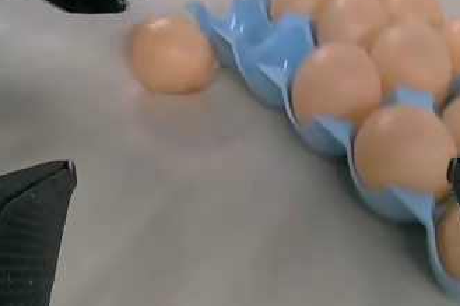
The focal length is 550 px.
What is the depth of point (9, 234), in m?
0.07
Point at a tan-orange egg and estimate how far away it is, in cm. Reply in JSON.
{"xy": [336, 83], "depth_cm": 24.3}
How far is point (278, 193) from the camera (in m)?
0.25
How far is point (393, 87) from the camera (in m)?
0.27
